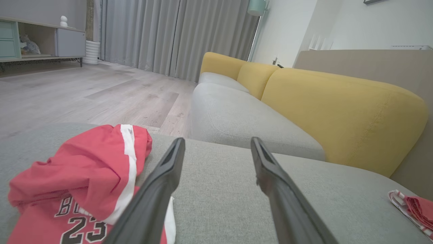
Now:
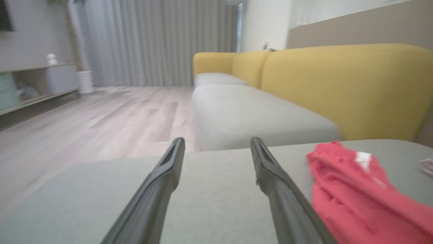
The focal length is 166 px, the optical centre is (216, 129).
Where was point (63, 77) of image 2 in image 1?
[70, 41]
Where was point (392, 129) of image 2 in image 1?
[372, 163]
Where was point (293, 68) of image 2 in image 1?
[295, 86]
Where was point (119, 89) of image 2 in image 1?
[123, 68]
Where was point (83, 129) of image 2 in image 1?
[77, 97]
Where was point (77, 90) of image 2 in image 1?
[80, 59]
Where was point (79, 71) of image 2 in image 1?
[87, 40]
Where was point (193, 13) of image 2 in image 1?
[214, 13]
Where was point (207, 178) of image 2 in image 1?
[190, 160]
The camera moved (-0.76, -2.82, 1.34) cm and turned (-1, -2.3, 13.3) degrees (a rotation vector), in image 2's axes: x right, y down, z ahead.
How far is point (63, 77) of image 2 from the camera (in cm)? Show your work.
Match in image 1: (70, 41)
Lens distortion: too large to triangulate
Estimated depth ≈ 203.1 cm
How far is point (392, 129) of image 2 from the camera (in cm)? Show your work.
Match in image 1: (372, 163)
Lens distortion: too large to triangulate
Estimated depth ≈ 63.5 cm
